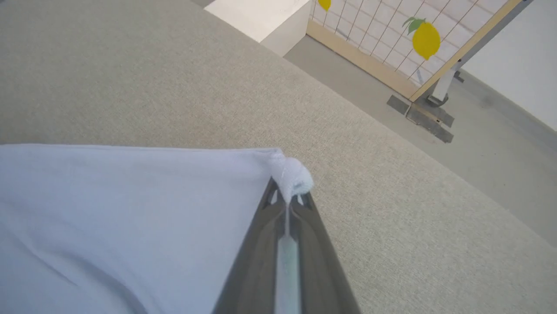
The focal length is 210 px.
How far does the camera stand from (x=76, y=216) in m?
0.194

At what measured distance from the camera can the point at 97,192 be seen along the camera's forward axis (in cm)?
20.2

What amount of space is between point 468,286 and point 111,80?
475 millimetres

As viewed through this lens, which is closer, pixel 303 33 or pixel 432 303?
pixel 432 303

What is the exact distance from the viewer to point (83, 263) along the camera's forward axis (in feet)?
0.599

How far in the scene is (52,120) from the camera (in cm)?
23.3

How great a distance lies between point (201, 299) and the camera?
183mm

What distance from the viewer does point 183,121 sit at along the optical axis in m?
0.247

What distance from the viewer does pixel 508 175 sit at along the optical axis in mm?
651

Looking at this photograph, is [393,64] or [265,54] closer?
[265,54]

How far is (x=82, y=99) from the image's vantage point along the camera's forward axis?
24.5 cm

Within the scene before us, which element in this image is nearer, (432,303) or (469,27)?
(432,303)

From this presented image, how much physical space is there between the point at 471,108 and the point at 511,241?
677 millimetres

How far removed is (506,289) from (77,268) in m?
0.441

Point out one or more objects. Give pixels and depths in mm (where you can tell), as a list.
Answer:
- fabric (109, 209): 198 mm
- white box (261, 17): 615 mm
- garment (292, 176)

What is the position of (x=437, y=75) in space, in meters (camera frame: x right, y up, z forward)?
(0.445, 0.226, 0.581)

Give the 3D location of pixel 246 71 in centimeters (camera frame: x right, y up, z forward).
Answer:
(-4.3, 11.3, 28.6)

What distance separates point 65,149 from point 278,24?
59.8 cm
